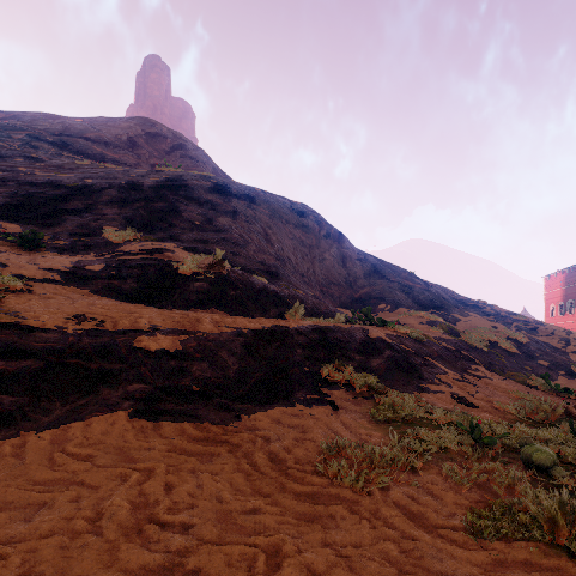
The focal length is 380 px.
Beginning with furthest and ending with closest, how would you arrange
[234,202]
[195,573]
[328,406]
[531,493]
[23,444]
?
[234,202], [328,406], [23,444], [531,493], [195,573]

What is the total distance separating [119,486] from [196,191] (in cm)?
1511

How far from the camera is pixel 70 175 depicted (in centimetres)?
1627

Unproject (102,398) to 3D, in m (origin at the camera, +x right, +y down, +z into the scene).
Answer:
(-1.99, 1.21, 4.21)

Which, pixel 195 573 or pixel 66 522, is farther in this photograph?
pixel 66 522

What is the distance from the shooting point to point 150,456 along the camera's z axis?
3428 millimetres

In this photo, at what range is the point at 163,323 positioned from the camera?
602 centimetres

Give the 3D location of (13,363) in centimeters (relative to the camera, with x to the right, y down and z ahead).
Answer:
(-288, 82, 420)

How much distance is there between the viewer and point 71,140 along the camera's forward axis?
1035 inches

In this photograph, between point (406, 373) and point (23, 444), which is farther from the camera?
point (406, 373)

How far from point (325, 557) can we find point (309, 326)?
5.32 m

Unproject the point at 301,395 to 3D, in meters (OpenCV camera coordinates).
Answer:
(0.21, 1.61, 5.55)

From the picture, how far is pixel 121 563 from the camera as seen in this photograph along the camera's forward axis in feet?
6.60

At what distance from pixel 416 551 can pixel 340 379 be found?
4018 mm

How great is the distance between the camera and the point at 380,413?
5.22 metres

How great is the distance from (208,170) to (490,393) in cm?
3072

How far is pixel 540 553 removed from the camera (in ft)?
7.16

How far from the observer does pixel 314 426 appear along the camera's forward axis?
15.3ft

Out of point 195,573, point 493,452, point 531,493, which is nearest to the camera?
point 195,573

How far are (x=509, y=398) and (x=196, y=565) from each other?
8006 mm

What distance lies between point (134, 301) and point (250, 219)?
10.3 m

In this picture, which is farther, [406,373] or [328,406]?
[406,373]

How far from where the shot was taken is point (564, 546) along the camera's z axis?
7.40 ft
